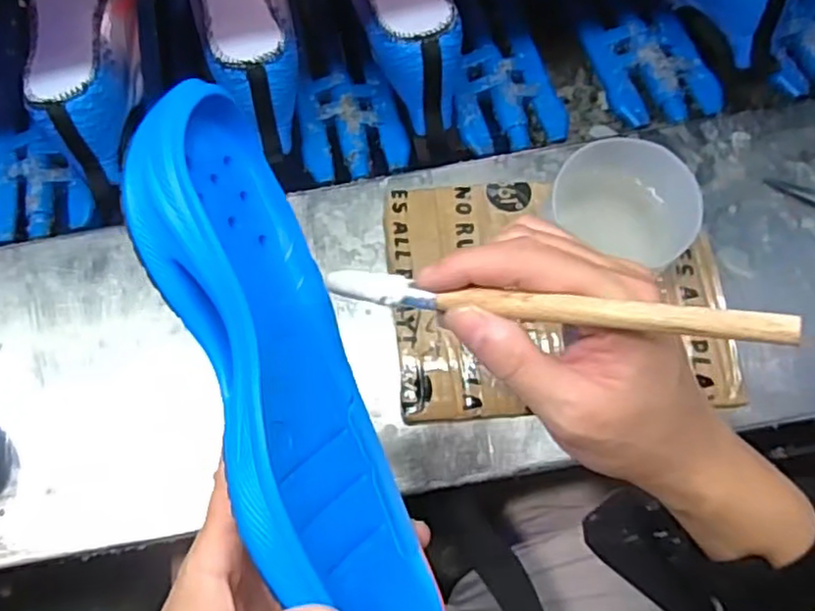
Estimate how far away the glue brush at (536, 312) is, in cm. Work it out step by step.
Opposite edges: (325, 285), (802, 333)
Actual size across the line of sight ~ 19.0 cm
Size in pixels = sqrt((802 - 325)**2 + (333 - 285)**2) = 479 px
Focal length ~ 660 px
Depth = focal length * actual size / size in pixels = 660 * 19.0 / 479 = 26.2 cm
